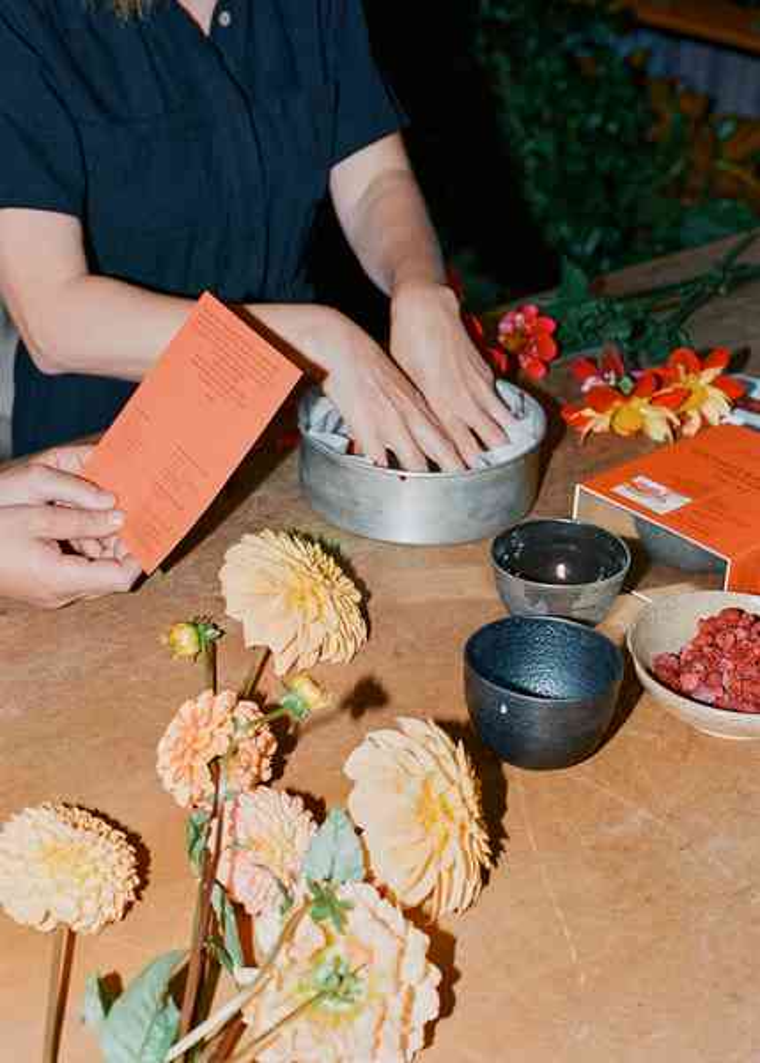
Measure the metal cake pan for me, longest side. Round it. 0.2 meters
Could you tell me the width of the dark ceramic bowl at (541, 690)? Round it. 0.1 meters
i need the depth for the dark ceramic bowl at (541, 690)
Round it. 1.5 meters
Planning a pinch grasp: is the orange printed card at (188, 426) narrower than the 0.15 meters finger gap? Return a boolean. True
